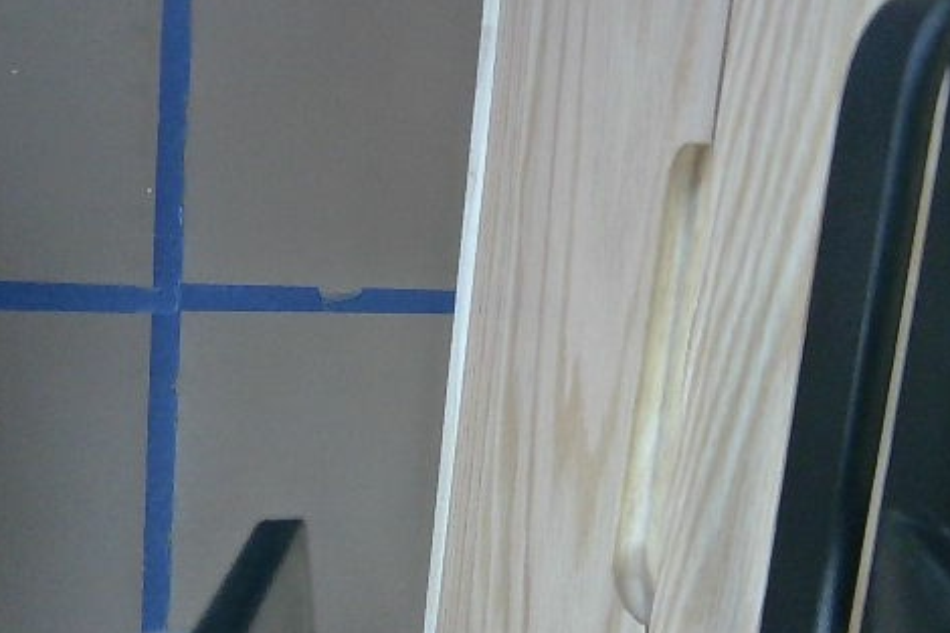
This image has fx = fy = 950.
the handle at (914, 35) lateral offset from jaws:
right 4 cm
